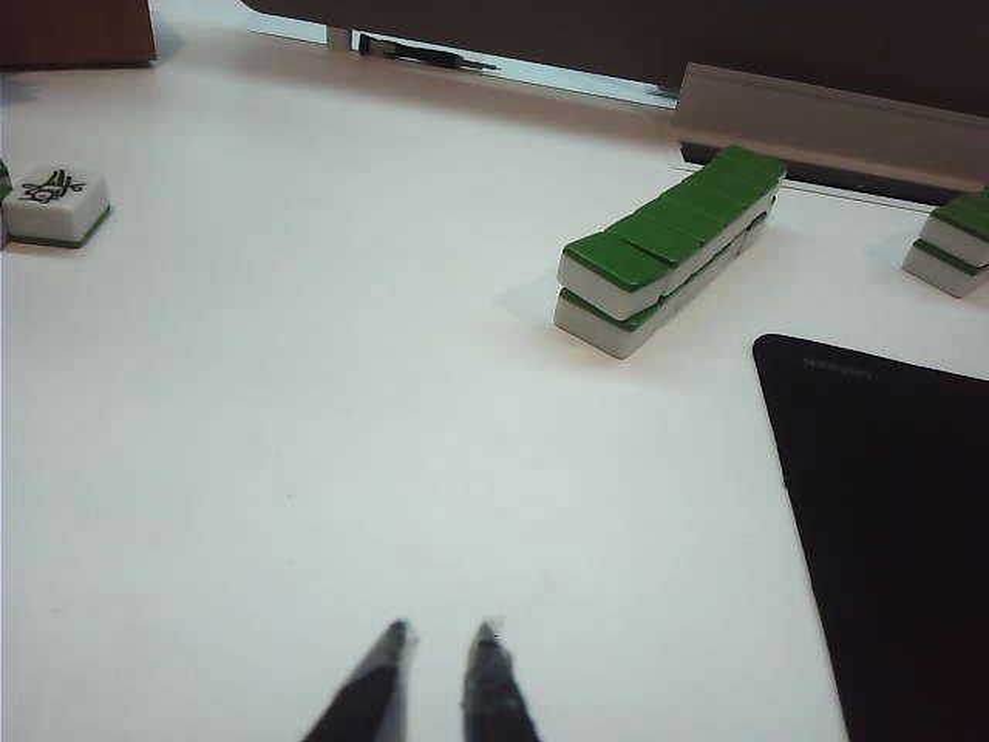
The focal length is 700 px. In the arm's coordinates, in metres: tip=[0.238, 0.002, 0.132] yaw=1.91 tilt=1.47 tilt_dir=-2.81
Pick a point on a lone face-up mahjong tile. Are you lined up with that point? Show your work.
Lone face-up mahjong tile: pixel (57, 203)
Where the gripper would land if lowered straight down: below the picture
Error right in the picture ≈ -0.205 m
Error up in the picture ≈ 0.269 m
Picture right, in the arm's axes = (cos(yaw), sin(yaw)) = (cos(1.91), sin(1.91)) = (-0.333, 0.943)
Picture up, in the arm's axes = (-sin(yaw), cos(yaw)) = (-0.943, -0.333)
Move = error right × picture right + error up × picture up = -0.205 × (-0.333, 0.943) + 0.269 × (-0.943, -0.333) = (-0.185, -0.283) m
Target = tip + move = (0.238, 0.002) + (-0.185, -0.283) = (0.053, -0.281) m
Length of the move = √((-0.185)² + (-0.283)²) = 0.338 m
Lined up (within 0.02 m)? 0.338 ≥ 0.02, so no
